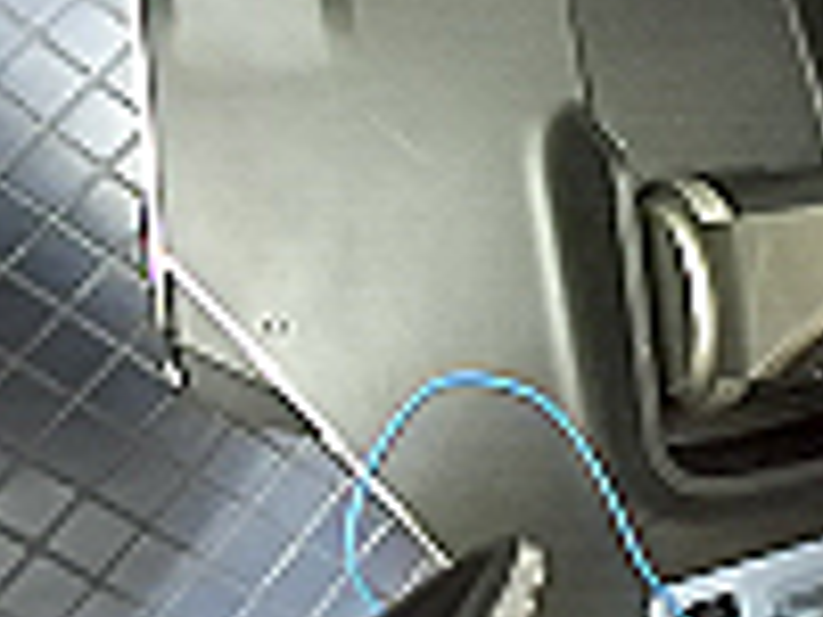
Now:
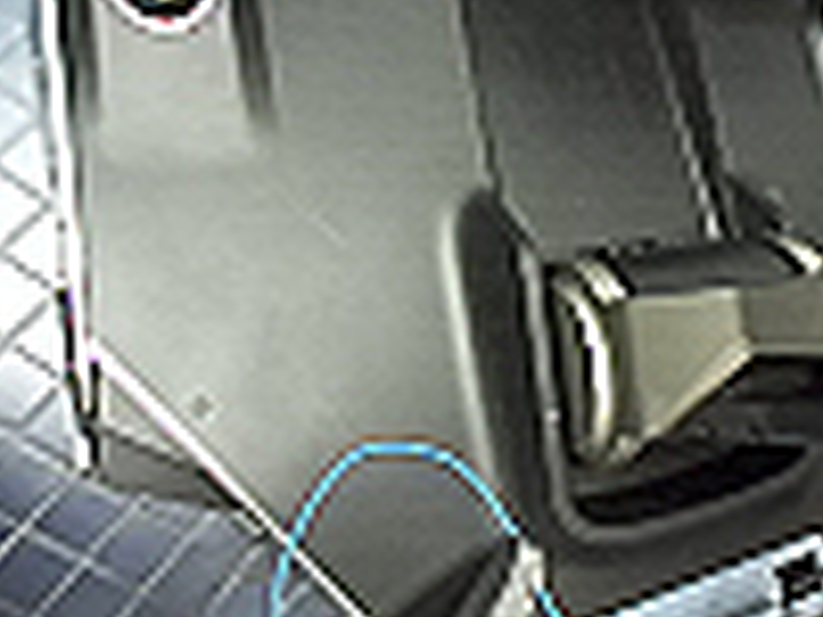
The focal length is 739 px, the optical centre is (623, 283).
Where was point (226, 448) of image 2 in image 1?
[301, 372]
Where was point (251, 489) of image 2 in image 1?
[326, 415]
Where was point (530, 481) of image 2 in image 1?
[621, 424]
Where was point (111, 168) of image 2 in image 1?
[184, 74]
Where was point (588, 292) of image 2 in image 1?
[687, 209]
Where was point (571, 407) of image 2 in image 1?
[667, 343]
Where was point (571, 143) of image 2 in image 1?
[675, 56]
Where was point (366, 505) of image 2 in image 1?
[444, 440]
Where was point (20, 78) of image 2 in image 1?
[125, 4]
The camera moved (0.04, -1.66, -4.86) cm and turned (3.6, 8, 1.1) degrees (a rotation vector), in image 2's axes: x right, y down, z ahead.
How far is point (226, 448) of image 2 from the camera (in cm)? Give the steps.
Match in image 1: (301, 372)
Lens distortion: small
With the camera's turn undone = (301, 372) rotated by (-3.6, -8, -1.1) degrees = (168, 436)
Shift in x = 168 - 226 = -58 px
Pixels from centre = 168 - 623 = -455 px
Depth = (focal length * move right - pixels from centre * move ahead) / shift = (739 * 0.04 - (-455) * (-4.86)) / (-58) = (29.56 - 2211.3) / (-58) = -2181.74 / (-58) = 37.6 cm
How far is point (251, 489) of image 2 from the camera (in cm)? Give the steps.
Match in image 1: (326, 415)
Lens distortion: small
With the camera's turn undone = (326, 415) rotated by (-3.6, -8, -1.1) degrees = (196, 482)
Shift in x = 196 - 251 = -55 px
Pixels from centre = 196 - 623 = -427 px
Depth = (focal length * move right - pixels from centre * move ahead) / shift = (739 * 0.04 - (-427) * (-4.86)) / (-55) = (29.56 - 2075.22) / (-55) = -2045.66 / (-55) = 37.2 cm
